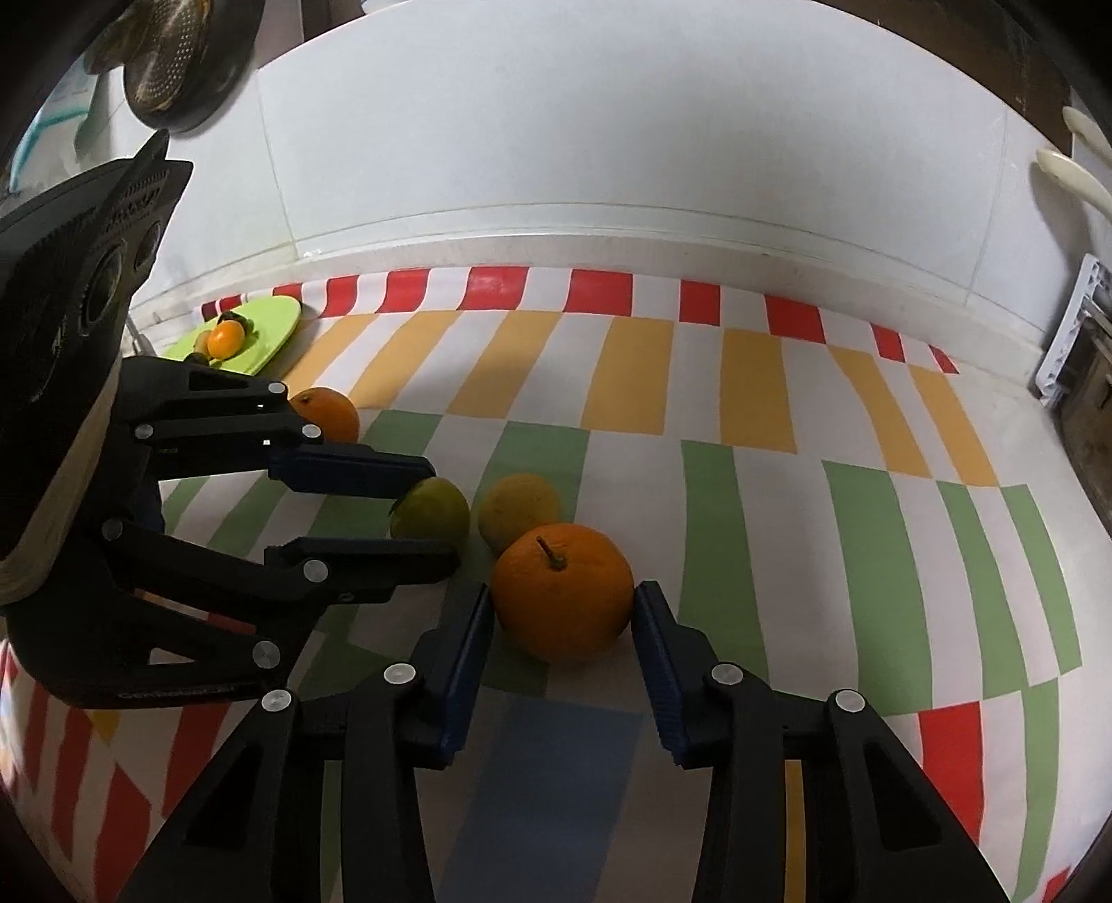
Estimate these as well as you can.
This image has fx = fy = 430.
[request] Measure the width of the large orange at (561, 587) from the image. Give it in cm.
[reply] It measures about 3.8 centimeters.
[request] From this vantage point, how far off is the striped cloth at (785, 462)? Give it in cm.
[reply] That's 17.1 centimeters.
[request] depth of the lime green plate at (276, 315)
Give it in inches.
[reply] I'd say 11.1 inches.
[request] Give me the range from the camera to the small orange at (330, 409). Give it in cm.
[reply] Depth: 16.7 centimeters.
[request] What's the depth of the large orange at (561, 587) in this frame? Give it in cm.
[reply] 10.5 centimeters from the camera.
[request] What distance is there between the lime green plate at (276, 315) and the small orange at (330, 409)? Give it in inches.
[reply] It's about 8.3 inches.
